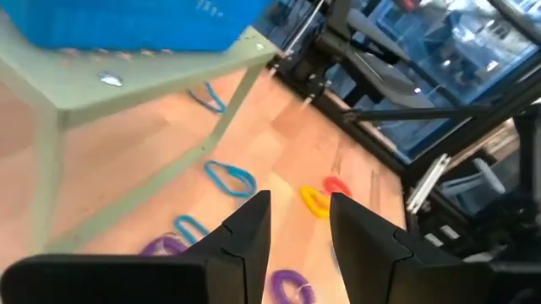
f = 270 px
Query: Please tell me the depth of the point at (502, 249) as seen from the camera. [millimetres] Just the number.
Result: 631
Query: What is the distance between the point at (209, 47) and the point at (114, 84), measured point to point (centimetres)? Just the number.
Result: 8.5
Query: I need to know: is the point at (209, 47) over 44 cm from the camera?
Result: no
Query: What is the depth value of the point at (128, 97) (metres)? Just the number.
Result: 0.133
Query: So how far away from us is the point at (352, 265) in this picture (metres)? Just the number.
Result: 0.082
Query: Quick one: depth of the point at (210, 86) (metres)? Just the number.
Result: 0.455
